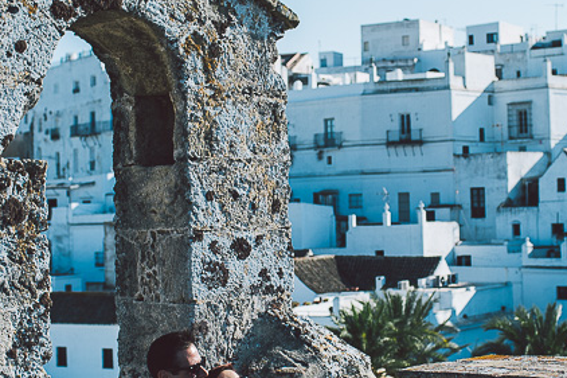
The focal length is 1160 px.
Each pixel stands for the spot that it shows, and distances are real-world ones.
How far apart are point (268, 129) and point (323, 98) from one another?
41.4 meters

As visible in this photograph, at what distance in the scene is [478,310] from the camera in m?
31.9

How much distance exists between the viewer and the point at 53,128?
5678 cm

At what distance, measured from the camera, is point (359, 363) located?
16.3 feet

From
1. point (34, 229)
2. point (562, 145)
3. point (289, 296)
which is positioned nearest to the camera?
point (34, 229)

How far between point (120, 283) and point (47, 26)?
47.9 inches

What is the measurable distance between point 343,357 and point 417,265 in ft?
94.6

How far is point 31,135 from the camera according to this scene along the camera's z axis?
189 ft

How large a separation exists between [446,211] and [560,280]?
356 inches

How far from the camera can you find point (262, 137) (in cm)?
493

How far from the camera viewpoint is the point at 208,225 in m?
4.72

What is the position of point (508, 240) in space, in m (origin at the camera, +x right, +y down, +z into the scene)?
(7.26, 1.65, 37.14)

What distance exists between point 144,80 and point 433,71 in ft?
147

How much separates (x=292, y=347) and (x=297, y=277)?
83.6 ft

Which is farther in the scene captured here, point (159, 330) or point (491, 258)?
point (491, 258)

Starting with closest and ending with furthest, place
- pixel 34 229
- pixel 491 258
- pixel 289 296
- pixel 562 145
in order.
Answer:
pixel 34 229 → pixel 289 296 → pixel 491 258 → pixel 562 145

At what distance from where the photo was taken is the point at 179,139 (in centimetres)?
472

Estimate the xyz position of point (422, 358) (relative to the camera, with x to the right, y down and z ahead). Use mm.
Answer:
(2565, 3120, 21355)

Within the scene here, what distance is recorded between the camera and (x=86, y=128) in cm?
5380

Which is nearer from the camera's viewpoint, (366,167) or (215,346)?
(215,346)

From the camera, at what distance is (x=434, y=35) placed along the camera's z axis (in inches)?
2160

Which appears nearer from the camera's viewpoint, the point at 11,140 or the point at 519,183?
the point at 11,140

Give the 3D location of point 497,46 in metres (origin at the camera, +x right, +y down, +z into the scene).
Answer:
(9.88, -6.57, 52.98)
